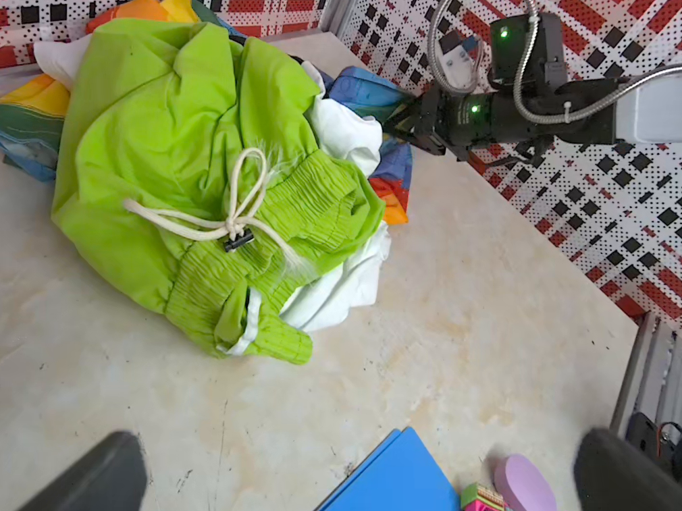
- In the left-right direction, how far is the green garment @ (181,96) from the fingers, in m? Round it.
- Left: 0.14 m.
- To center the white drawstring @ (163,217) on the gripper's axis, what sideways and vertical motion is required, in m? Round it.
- Left: 0.14 m; down: 0.07 m.
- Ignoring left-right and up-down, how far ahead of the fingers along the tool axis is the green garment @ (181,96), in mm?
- 302 mm.
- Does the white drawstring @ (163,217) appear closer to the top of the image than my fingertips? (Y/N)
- Y.
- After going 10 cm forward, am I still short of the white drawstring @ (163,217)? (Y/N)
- Y.
